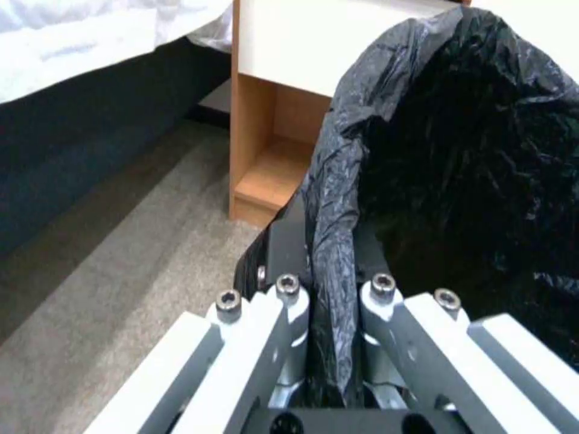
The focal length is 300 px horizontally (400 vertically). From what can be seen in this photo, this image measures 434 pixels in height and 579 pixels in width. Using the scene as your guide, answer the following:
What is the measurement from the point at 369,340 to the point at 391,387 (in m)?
0.01

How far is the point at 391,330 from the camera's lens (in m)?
0.08

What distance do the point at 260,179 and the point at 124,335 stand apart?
395mm

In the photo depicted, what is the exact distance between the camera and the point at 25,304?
0.52 metres

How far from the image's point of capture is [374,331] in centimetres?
8.8

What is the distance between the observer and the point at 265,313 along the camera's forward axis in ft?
0.27

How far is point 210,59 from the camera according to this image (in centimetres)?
70.3

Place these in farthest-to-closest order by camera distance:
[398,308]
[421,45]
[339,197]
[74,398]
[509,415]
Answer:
1. [74,398]
2. [421,45]
3. [339,197]
4. [398,308]
5. [509,415]

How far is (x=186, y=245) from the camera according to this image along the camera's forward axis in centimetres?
67.1

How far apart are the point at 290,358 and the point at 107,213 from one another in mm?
758

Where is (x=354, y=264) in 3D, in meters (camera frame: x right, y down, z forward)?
(0.023, 0.012, 0.100)

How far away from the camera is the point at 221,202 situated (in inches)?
31.34

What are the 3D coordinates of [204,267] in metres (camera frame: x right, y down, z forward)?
(-0.183, 0.083, 0.638)

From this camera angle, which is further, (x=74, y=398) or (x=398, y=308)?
(x=74, y=398)

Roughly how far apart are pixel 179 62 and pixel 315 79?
0.27 meters

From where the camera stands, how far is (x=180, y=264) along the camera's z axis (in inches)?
24.95

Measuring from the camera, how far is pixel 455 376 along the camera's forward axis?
0.203 ft

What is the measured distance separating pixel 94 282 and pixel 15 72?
404mm

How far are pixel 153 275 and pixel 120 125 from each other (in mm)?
242

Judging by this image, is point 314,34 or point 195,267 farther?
point 195,267

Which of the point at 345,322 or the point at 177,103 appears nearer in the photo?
the point at 345,322

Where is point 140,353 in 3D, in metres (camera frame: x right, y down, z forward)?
(-0.251, 0.174, 0.494)

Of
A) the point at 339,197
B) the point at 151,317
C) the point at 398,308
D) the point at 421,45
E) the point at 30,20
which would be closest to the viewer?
the point at 398,308
